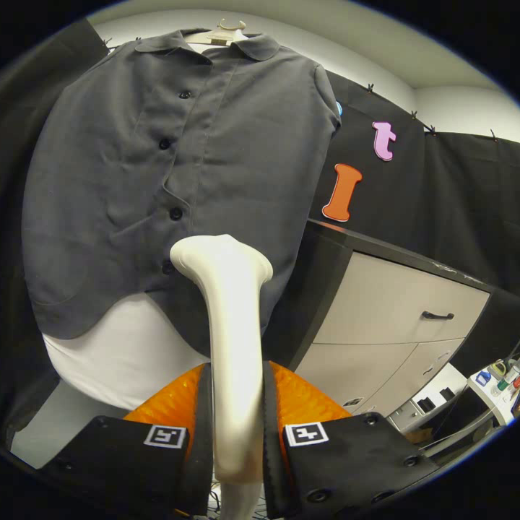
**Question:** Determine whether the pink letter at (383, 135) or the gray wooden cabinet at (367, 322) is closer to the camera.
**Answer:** gray wooden cabinet

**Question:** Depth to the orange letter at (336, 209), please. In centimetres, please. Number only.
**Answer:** 107

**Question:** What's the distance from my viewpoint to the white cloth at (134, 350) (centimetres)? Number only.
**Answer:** 35

